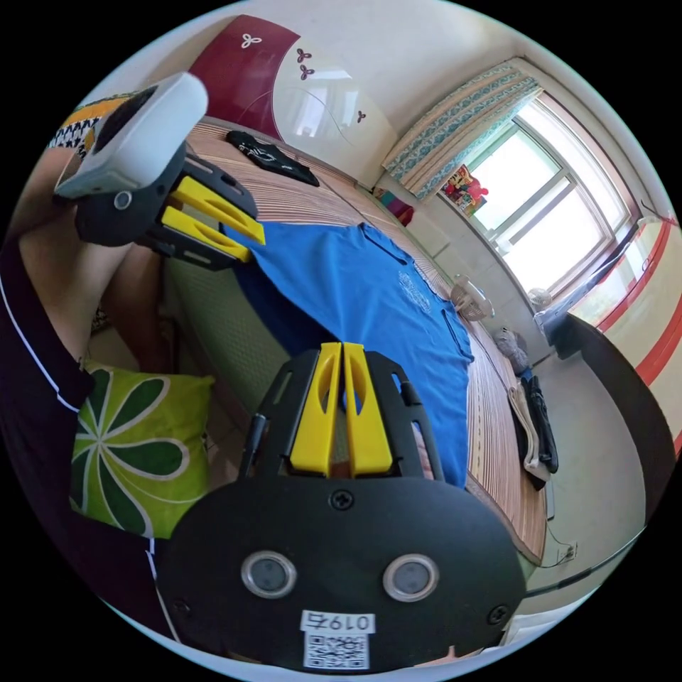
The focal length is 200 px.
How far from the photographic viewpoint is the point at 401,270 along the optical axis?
710 millimetres

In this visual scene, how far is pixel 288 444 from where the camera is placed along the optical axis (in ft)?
0.21

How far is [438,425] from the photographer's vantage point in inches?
13.33

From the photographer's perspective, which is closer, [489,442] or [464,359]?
[489,442]

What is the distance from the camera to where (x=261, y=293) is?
29.5 centimetres

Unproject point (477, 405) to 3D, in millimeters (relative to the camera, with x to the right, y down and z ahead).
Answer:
(417, 176, 514)

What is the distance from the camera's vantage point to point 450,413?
38.7 centimetres

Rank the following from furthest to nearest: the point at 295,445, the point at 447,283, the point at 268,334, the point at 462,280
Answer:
1. the point at 447,283
2. the point at 462,280
3. the point at 268,334
4. the point at 295,445

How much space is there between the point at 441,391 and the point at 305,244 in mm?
448

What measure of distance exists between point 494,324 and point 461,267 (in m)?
0.79

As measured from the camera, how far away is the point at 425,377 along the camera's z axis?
16.05 inches

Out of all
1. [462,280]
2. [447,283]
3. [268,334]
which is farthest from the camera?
[447,283]

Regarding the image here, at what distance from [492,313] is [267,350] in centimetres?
142.0

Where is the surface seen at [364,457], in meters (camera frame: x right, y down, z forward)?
(0.008, 0.037, 0.061)

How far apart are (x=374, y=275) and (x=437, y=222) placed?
2109mm

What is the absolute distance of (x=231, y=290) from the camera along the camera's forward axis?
0.29 metres

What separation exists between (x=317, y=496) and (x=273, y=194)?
2.222ft

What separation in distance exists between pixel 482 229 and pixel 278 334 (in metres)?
2.72

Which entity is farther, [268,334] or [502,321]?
[502,321]

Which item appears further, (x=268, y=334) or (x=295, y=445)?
(x=268, y=334)

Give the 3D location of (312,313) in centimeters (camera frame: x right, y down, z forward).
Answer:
(-4.6, -5.5, 31.8)

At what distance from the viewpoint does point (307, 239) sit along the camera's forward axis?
418mm

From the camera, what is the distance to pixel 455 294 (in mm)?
1265
